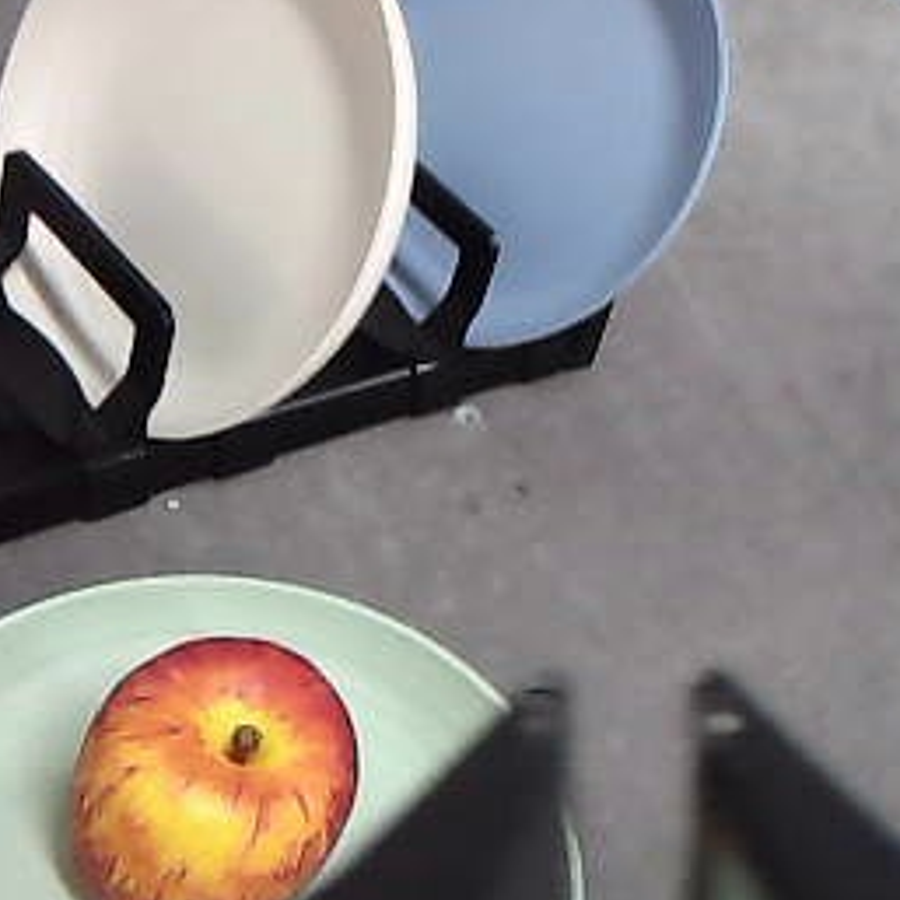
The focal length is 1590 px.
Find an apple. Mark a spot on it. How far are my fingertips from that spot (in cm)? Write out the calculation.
Where the fingertips would meet: pixel (630, 725), depth ≈ 13.3 cm
Apple: pixel (211, 796), depth ≈ 39.0 cm
Forward = object depth − fingertip depth = 39.0 − 13.3 = 25.7 cm
Right of the fingertips ≈ -10.3 cm
Down from the fingertips ≈ 6.9 cm
Total distance = √(forward² + right² + down²) = √(25.7² + (-10.3)² + 6.9²) = 28.5 cm
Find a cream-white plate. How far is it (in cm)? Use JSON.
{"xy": [204, 78], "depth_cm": 57.0}
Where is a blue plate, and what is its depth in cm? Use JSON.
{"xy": [572, 54], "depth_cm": 65.5}
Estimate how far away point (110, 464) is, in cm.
52.9
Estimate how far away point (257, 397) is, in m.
0.52
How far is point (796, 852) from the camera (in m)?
0.10
